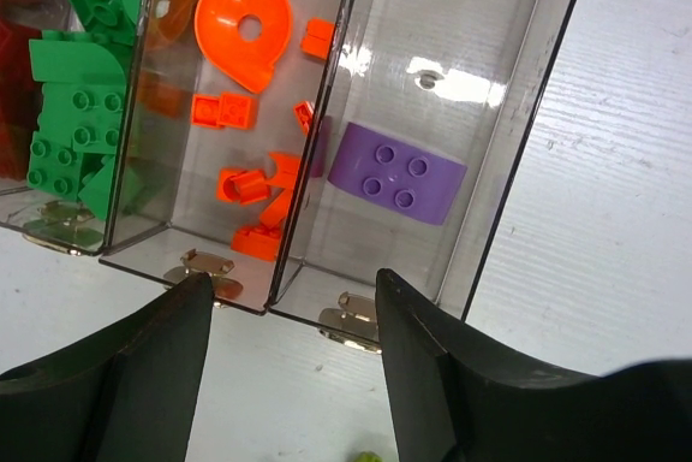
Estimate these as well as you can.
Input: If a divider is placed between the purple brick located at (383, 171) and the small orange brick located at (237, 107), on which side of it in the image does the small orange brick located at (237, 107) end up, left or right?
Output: left
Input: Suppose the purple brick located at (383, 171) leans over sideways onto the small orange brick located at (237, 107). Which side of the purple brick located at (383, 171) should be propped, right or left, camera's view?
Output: left
